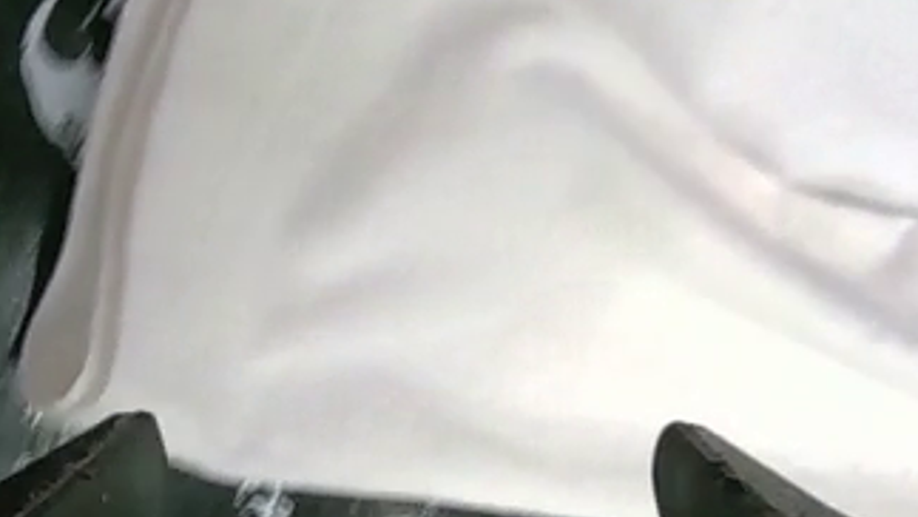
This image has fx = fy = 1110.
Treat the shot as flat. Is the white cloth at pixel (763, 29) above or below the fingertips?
Above.
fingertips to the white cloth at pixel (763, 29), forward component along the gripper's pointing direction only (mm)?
About 124mm.
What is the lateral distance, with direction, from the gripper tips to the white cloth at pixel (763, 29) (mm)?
Right: 77mm.
